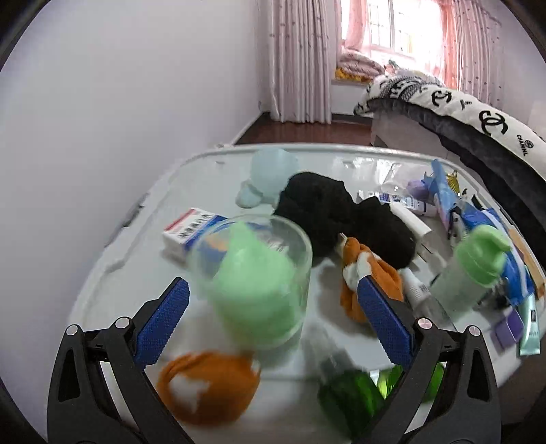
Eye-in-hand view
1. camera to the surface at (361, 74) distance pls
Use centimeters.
153.0 cm
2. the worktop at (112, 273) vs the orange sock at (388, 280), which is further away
The worktop
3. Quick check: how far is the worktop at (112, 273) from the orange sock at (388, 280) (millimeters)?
263 mm
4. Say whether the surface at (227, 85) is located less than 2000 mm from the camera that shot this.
Yes
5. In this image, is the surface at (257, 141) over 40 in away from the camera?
Yes
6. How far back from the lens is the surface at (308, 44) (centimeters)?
132.4 cm
